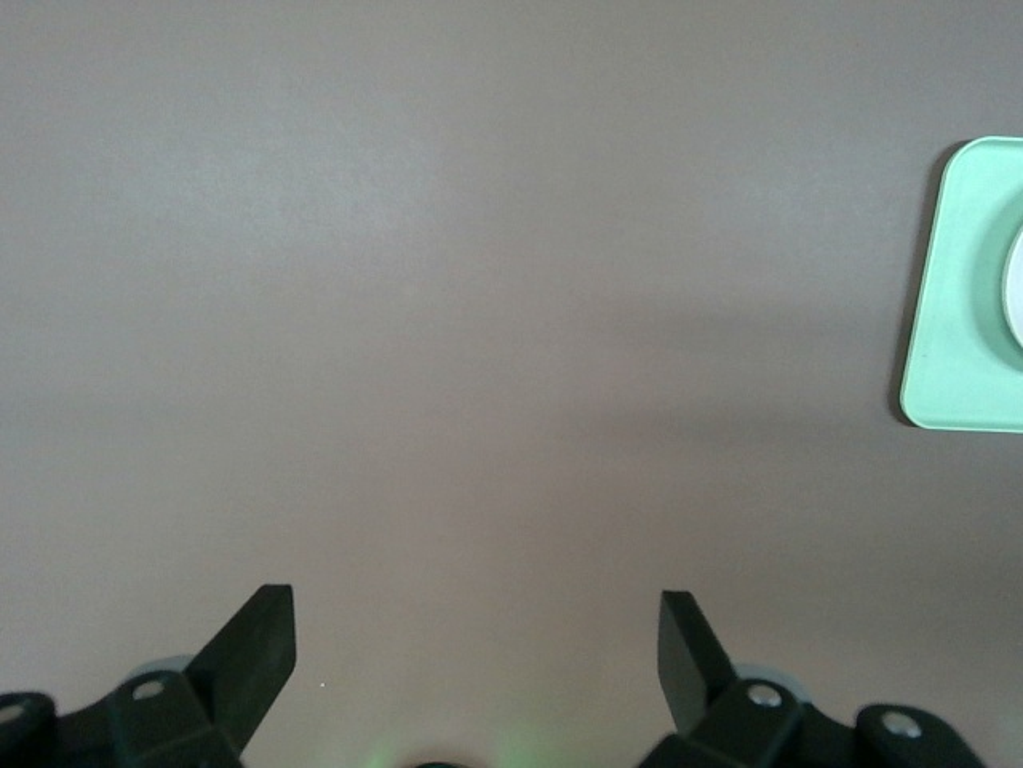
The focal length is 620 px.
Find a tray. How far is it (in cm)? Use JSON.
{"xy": [964, 364], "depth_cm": 58.5}
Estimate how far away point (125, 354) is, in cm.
57.9
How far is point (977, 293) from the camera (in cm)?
57.2
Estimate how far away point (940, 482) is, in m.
0.62
